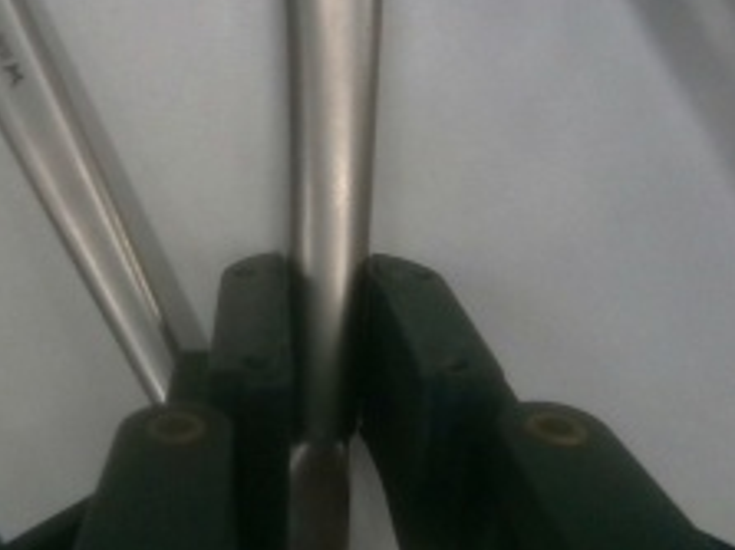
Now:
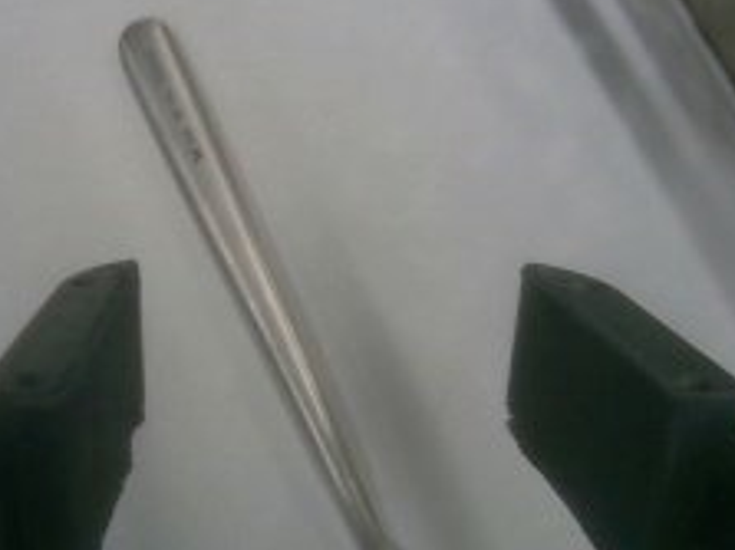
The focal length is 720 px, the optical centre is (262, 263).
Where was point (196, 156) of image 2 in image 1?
[14, 76]
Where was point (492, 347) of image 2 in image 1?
hidden
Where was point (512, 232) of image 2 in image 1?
[471, 158]
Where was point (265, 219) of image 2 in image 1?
[121, 161]
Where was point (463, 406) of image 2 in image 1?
hidden
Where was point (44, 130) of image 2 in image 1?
out of view
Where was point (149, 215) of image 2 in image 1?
out of view
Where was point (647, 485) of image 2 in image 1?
on the gripper
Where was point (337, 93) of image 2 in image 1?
out of view
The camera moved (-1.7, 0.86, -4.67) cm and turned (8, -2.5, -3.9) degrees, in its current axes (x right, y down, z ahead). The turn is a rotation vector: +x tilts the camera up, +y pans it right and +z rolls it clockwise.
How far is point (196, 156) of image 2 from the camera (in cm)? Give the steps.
Same point in image 1: (14, 76)
Lens distortion: small
With the camera's turn undone = (14, 76) rotated by (-8, 2.5, 3.9) degrees = (64, 167)
Shift in x = 64 - 196 = -132 px
Pixels from centre = 64 - 262 = -198 px
Depth = (focal length * move right - pixels from centre * move ahead) / shift = (720 * (-1.7) - (-198) * (-4.67)) / (-132) = (-1224 - 924.66) / (-132) = -2148.66 / (-132) = 16.3 cm
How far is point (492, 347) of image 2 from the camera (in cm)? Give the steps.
Same point in image 1: hidden, so can't triangulate
Depth by eye ~ 15.4 cm
